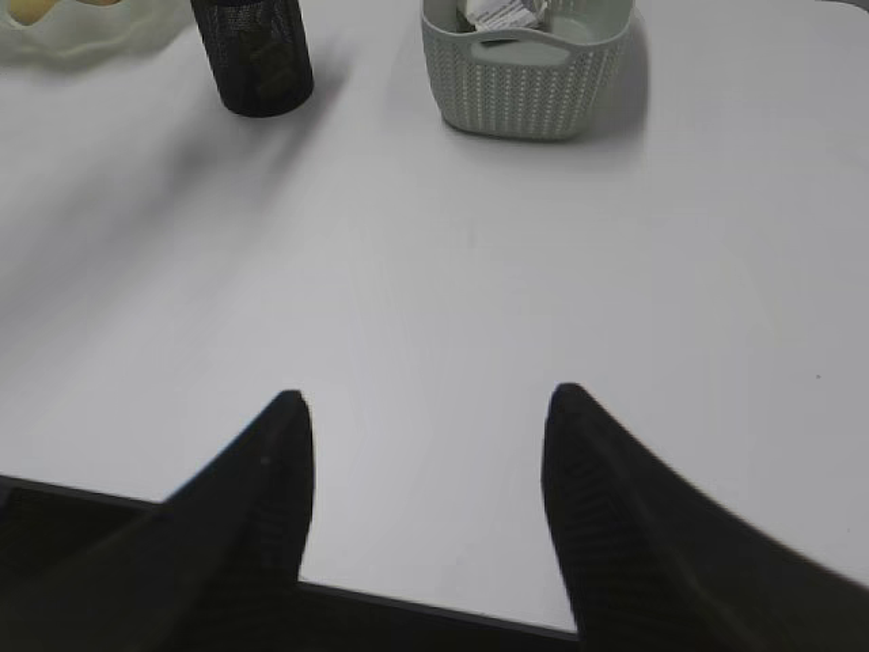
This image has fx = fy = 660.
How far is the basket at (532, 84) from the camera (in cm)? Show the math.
True size ≈ 13.4 cm
Opposite edges: (428, 69), (617, 69)
Size in pixels = 617 - 428 = 189 px
Depth = focal length · true size / size in pixels = 660 · 13.4 / 189 = 46.8 cm
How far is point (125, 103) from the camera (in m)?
0.556
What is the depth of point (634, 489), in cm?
8.4
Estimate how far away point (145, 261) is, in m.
0.452
